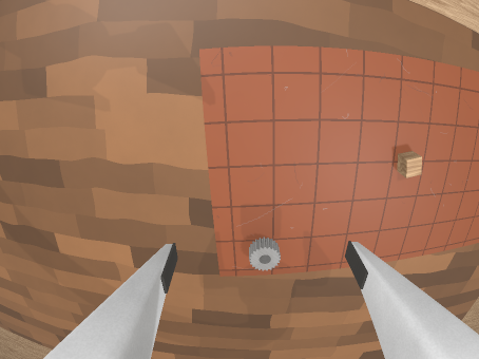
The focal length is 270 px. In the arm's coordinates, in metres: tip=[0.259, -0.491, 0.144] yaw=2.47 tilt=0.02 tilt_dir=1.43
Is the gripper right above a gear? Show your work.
Gear: pixel (264, 248)
Going straight down, the gripper lands at: (252, 159)
Offset right in the image ≈ 0.013 m
Offset up in the image ≈ -0.090 m
Image right, in the arm's axes = (cos(yaw), sin(yaw)) = (cos(2.47), sin(2.47)) = (-0.783, 0.622)
Image up, in the arm's axes = (-sin(yaw), cos(yaw)) = (-0.622, -0.783)
Move = offset right * image right + offset up * image up = 0.013 * (-0.783, 0.622) + (-0.090) * (-0.622, -0.783) = (0.046, 0.079) m
Target = tip + move = (0.259, -0.491) + (0.046, 0.079) = (0.305, -0.412) m
Distance to move = sqrt(0.046^2 + 0.079^2) = 0.091 m
Lined up (within 0.02 m)? 0.091 >= 0.02, so no
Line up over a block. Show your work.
Block: pixel (410, 164)
Going straight down, the gripper lands at: (252, 159)
Offset right in the image ≈ 0.156 m
Offset up in the image ≈ 0.005 m
Image right, in the arm's axes = (cos(yaw), sin(yaw)) = (cos(2.47), sin(2.47)) = (-0.783, 0.622)
Image up, in the arm's axes = (-sin(yaw), cos(yaw)) = (-0.622, -0.783)
Move = offset right * image right + offset up * image up = 0.156 * (-0.783, 0.622) + 0.005 * (-0.622, -0.783) = (-0.125, 0.093) m
Target = tip + move = (0.259, -0.491) + (-0.125, 0.093) = (0.134, -0.398) m
Distance to move = sqrt((-0.125)^2 + 0.093^2) = 0.156 m
Lined up before moving (within 0.02 m)? 0.156 >= 0.02, so no
